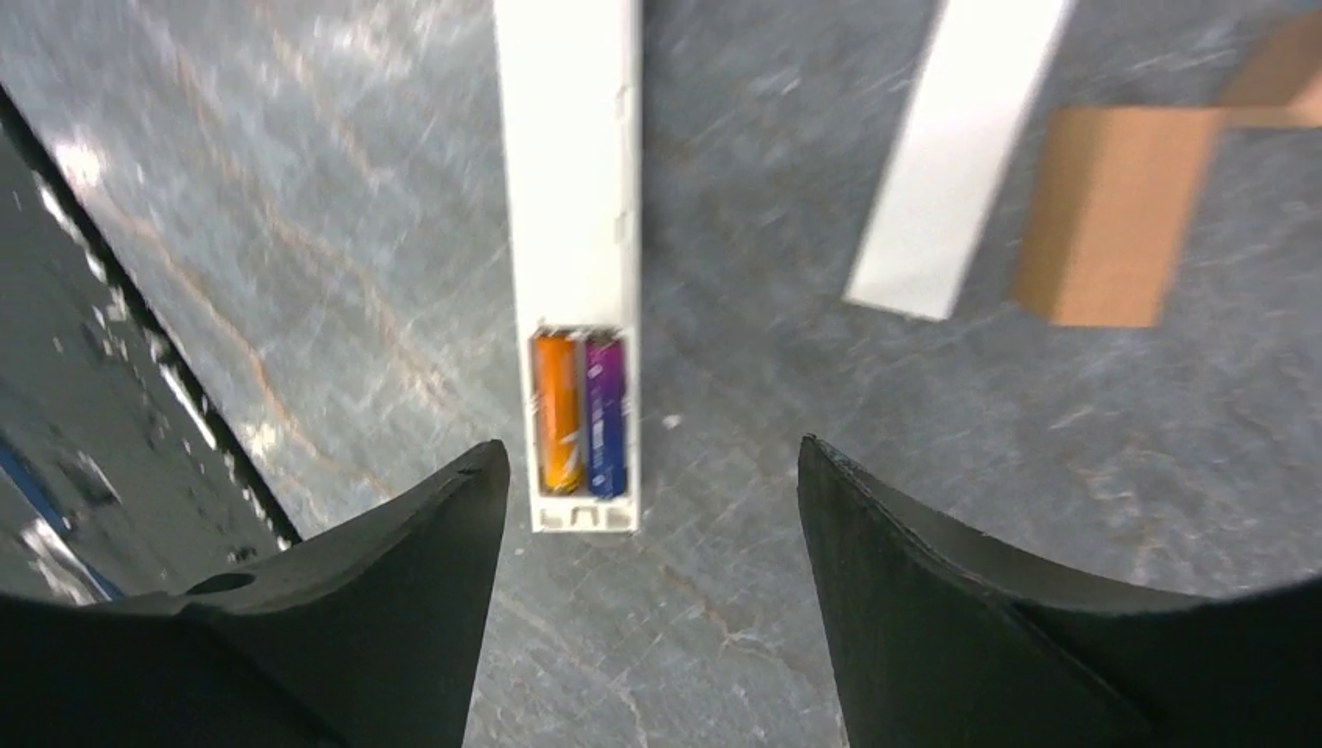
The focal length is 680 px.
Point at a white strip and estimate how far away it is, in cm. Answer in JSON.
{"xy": [993, 38], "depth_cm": 16.0}
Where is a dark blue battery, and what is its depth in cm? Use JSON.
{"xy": [608, 455], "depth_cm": 17.7}
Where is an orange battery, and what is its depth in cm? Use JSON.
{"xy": [552, 346], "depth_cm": 16.6}
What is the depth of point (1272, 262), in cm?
18.2
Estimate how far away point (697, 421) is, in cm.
19.9
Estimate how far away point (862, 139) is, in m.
0.170
